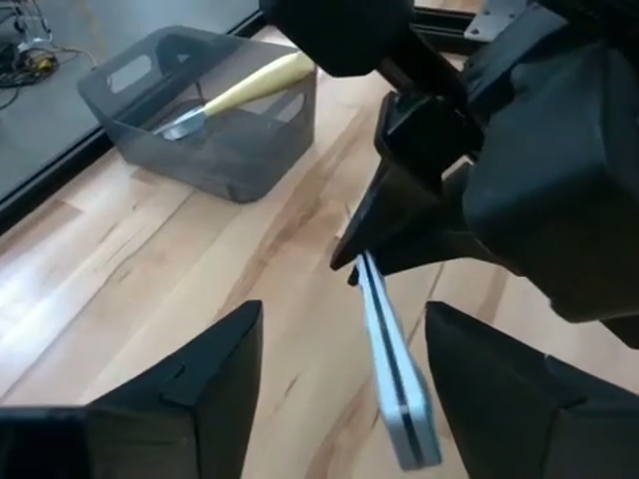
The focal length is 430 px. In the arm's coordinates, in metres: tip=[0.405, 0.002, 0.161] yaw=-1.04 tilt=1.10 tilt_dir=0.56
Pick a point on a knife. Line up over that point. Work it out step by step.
Knife: pixel (389, 366)
Where the gripper would land: below the picture
Gap right in the picture: about 0.009 m
Gap up in the picture: about -0.014 m, after correcting for the viewing angle (in raw pixels, the point is above the landing spot)
Picture right, in the arm's axes = (cos(yaw), sin(yaw)) = (cos(-1.04), sin(-1.04)) = (0.506, -0.862)
Picture up, in the arm's axes = (-sin(yaw), cos(yaw)) = (0.862, 0.506)
Move = gap right * picture right + gap up * picture up = 0.009 * (0.506, -0.862) + (-0.014) * (0.862, 0.506) = (-0.008, -0.015) m
New position = tip + move = (0.405, 0.002) + (-0.008, -0.015) = (0.397, -0.013) m
Distance to move = sqrt((-0.008)^2 + (-0.015)^2) = 0.017 m
Lined up already (within 0.02 m)? 0.017 < 0.02, so yes
